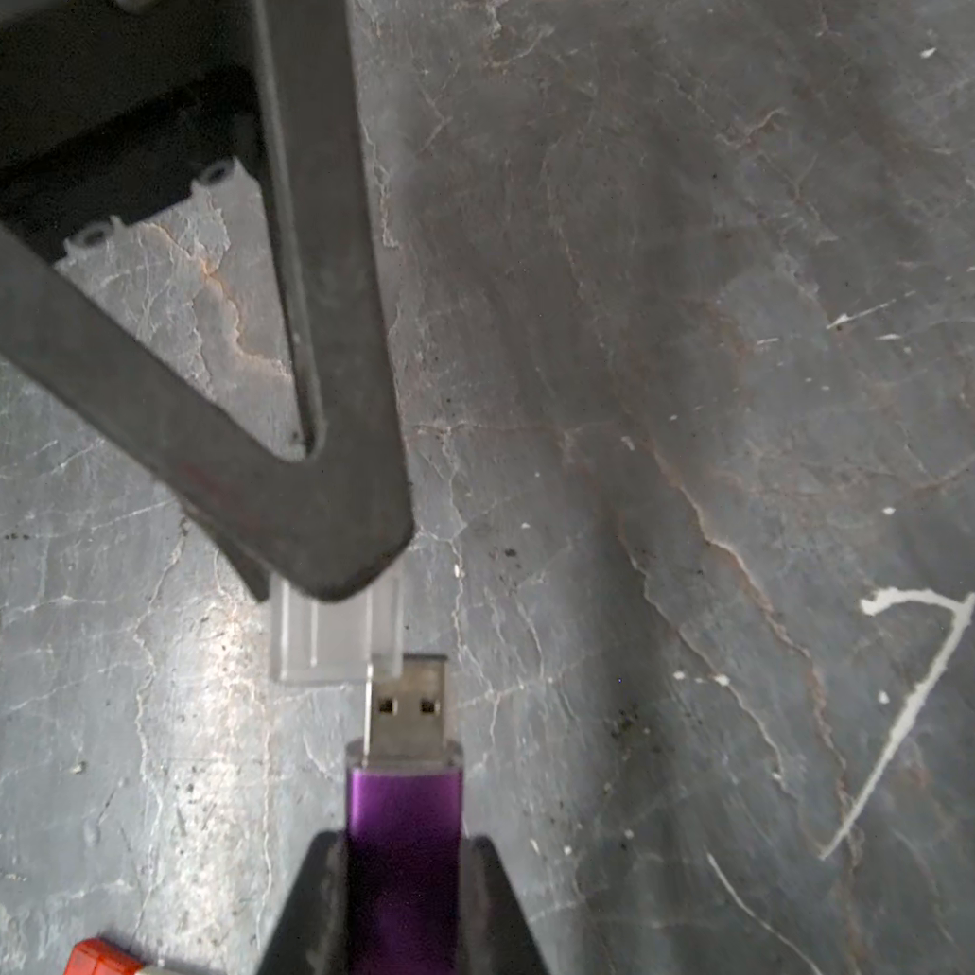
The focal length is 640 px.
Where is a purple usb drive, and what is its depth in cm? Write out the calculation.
Position in the image: (407, 758)
Edges: (347, 827), (461, 827)
Size in pixels = 461 - 347 = 114 px
True size ~ 1.6 cm
Depth = focal length * true size / size in pixels = 640 * 1.6 / 114 = 9.0 cm
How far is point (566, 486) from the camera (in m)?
0.179
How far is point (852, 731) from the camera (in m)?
0.149
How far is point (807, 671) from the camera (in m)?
0.154
